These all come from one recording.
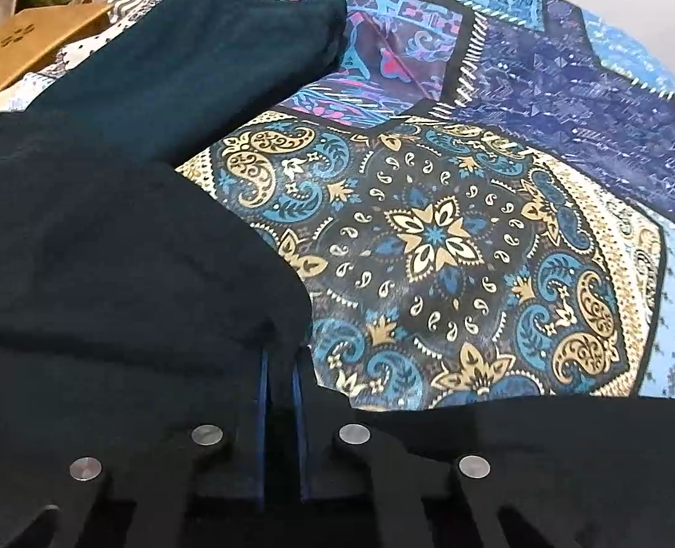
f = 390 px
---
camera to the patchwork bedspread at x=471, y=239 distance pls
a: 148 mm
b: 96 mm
a: 148 mm
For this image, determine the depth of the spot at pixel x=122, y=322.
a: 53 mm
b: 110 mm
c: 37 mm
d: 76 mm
b: 110 mm
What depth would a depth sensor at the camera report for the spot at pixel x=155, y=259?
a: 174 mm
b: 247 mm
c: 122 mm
c: 122 mm
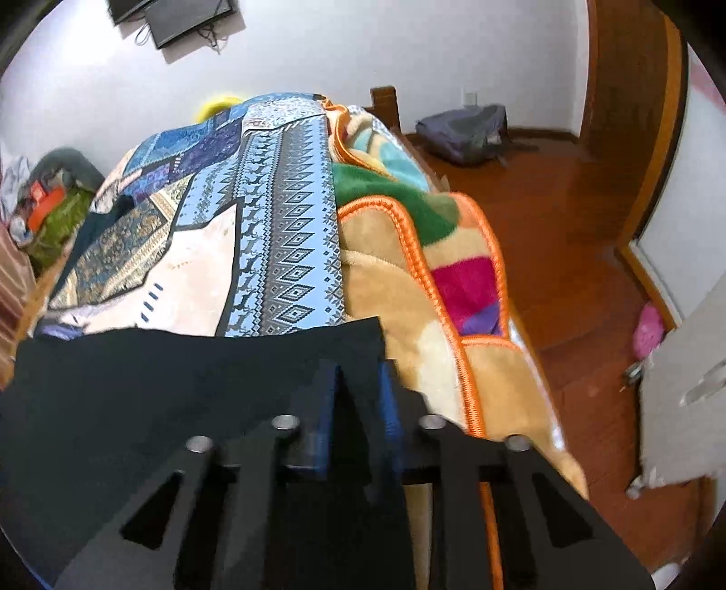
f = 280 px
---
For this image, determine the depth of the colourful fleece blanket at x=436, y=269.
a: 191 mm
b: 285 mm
a: 191 mm
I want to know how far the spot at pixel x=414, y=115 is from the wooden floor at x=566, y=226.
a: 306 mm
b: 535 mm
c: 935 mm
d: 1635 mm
c: 935 mm
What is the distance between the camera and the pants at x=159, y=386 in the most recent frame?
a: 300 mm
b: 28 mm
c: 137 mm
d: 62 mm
c: 137 mm
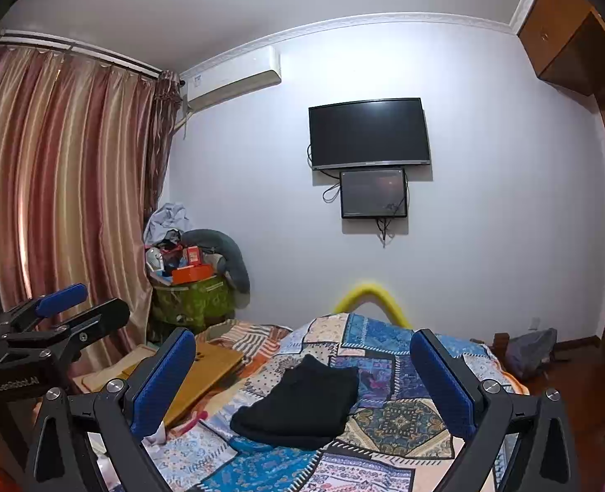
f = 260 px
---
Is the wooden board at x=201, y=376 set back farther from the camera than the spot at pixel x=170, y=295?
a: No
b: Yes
a: No
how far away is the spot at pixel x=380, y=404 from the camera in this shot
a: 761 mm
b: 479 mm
b: 479 mm
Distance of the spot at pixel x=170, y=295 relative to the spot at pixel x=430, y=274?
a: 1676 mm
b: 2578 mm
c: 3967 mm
a: 1676 mm
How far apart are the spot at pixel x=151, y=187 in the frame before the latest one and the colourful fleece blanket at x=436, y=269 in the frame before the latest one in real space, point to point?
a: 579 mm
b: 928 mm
a: 579 mm
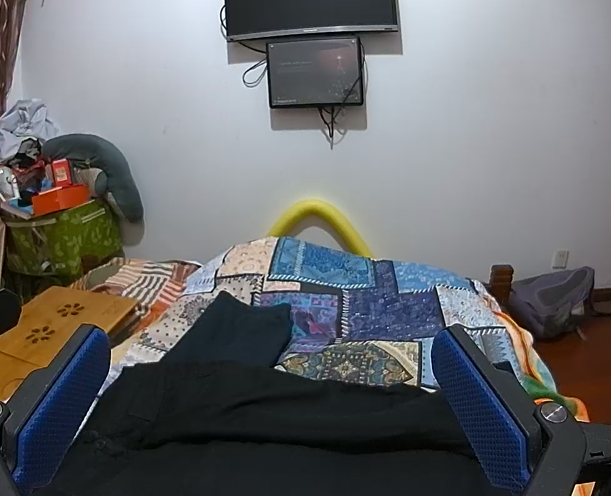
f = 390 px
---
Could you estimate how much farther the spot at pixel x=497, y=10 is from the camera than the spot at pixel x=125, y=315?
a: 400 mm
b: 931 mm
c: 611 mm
a: 400 mm
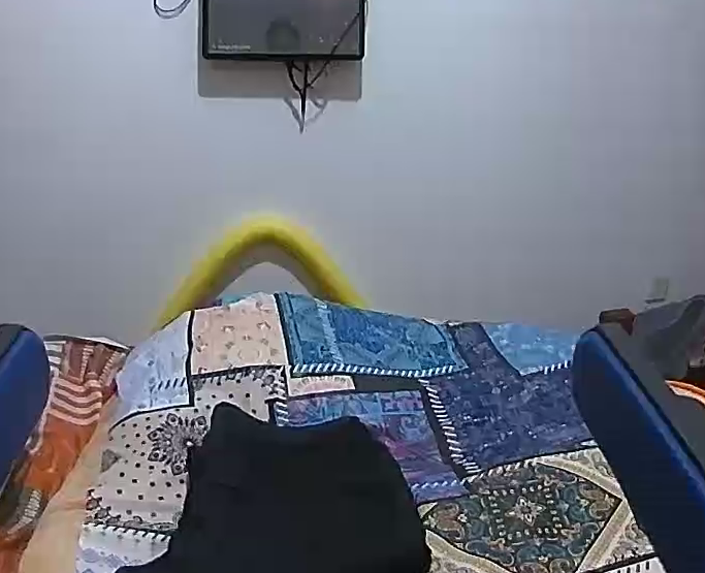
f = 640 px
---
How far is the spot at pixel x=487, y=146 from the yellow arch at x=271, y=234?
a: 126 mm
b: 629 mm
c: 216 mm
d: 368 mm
b: 629 mm
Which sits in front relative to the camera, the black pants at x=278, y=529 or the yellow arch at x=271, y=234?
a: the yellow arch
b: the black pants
b: the black pants
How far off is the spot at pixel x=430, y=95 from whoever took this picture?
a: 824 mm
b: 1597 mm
b: 1597 mm
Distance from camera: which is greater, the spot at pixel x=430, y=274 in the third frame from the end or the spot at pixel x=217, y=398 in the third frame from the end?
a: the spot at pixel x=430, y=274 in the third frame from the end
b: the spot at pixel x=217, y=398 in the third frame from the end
a: the spot at pixel x=430, y=274 in the third frame from the end
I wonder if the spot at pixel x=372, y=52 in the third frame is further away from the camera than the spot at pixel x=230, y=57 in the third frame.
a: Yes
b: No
b: No
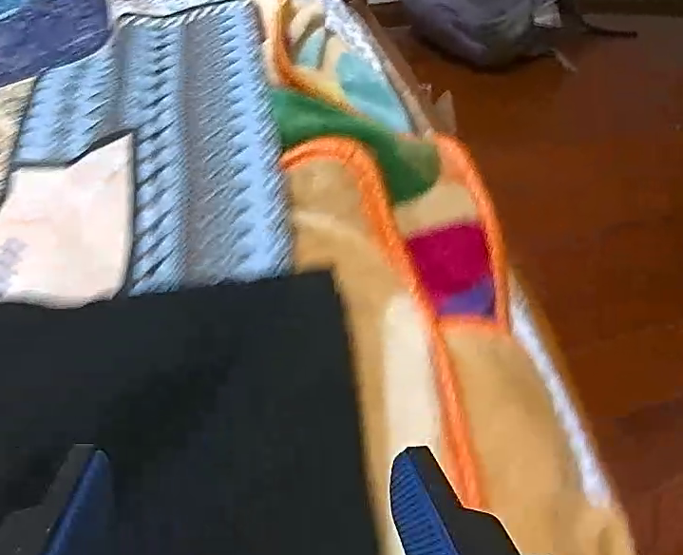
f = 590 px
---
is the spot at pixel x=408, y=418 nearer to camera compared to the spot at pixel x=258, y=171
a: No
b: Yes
b: Yes
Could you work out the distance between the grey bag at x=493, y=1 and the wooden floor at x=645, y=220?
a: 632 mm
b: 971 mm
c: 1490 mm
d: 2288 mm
a: 632 mm
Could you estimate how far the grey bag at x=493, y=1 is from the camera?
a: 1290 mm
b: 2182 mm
a: 1290 mm
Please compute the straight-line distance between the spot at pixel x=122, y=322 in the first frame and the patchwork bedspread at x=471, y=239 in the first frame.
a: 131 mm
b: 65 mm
a: 131 mm
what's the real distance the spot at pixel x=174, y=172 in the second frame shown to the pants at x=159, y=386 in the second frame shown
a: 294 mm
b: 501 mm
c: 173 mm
b: 501 mm
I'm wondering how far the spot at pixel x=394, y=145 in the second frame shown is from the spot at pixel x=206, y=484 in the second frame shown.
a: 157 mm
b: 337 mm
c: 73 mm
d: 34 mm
b: 337 mm
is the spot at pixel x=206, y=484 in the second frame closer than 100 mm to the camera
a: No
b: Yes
b: Yes
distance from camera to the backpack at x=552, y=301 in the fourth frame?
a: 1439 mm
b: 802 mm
a: 1439 mm
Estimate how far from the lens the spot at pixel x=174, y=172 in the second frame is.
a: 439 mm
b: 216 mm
a: 439 mm
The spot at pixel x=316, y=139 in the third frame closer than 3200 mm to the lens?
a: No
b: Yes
b: Yes
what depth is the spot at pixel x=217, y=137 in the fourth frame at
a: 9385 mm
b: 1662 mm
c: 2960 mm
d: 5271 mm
b: 1662 mm
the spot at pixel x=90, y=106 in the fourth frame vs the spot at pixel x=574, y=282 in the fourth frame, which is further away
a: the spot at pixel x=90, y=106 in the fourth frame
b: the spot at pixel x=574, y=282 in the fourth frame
a: the spot at pixel x=90, y=106 in the fourth frame
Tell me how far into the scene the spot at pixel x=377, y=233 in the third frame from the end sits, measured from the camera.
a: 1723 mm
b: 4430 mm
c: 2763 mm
a: 1723 mm
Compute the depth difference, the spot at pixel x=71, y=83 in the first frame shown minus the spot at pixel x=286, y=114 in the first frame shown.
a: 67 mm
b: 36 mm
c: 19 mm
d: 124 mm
a: 67 mm
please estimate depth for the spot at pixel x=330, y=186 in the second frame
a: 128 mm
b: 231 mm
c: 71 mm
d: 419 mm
b: 231 mm
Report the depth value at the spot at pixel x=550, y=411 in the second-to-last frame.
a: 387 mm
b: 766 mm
b: 766 mm
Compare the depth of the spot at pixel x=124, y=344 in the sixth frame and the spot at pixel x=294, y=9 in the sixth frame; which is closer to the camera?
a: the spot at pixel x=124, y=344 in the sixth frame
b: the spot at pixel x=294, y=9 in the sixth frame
a: the spot at pixel x=124, y=344 in the sixth frame
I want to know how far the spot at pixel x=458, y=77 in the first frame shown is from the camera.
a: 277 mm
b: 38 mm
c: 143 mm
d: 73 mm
a: 277 mm
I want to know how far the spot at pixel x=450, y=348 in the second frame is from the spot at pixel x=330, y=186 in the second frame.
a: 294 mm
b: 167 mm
b: 167 mm
